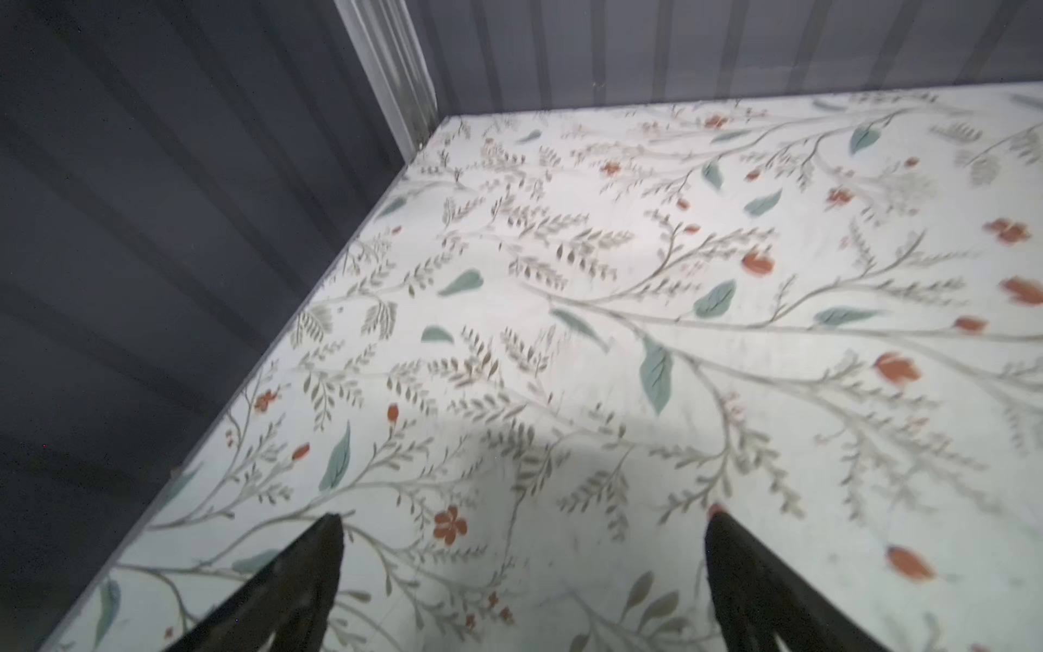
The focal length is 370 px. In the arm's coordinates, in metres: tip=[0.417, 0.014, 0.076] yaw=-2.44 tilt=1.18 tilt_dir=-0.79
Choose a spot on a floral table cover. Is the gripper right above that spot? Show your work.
Floral table cover: at (646, 318)
Spot straight below the gripper: (549, 577)
Gap right in the picture ≈ 0.060 m
Gap up in the picture ≈ 0.109 m
Picture right, in the arm's axes = (cos(yaw), sin(yaw)) = (cos(-2.44), sin(-2.44)) = (-0.764, -0.645)
Picture up, in the arm's axes = (-sin(yaw), cos(yaw)) = (0.645, -0.764)
Move = gap right * picture right + gap up * picture up = 0.060 * (-0.764, -0.645) + 0.109 * (0.645, -0.764) = (0.024, -0.122) m
New position = tip + move = (0.417, 0.014) + (0.024, -0.122) = (0.441, -0.108) m
Length of the move = sqrt(0.024^2 + (-0.122)^2) = 0.124 m
Lined up (within 0.02 m)? 0.124 >= 0.02, so no
